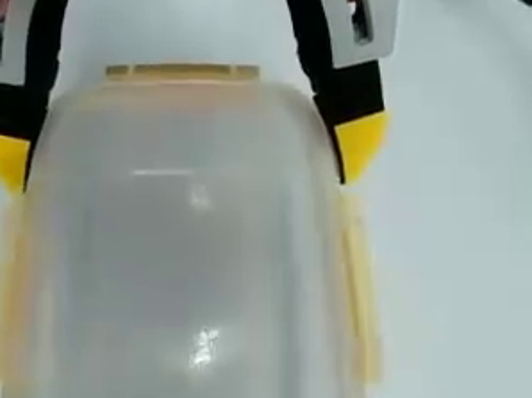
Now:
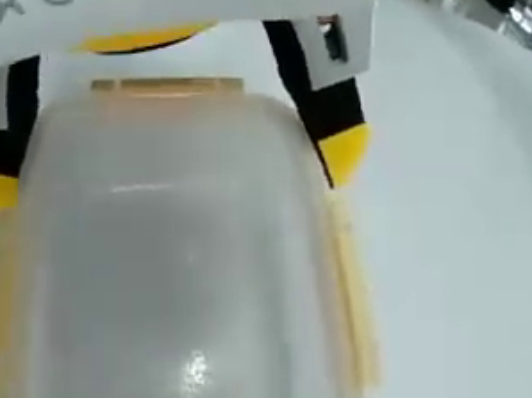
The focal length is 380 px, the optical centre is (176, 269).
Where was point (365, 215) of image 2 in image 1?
hidden
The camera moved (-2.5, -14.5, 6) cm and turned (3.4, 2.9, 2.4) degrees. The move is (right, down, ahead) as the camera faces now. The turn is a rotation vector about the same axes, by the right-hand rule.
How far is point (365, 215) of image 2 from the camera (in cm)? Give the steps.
In image 1: hidden, so can't triangulate
Depth by eye ~ 20.3 cm
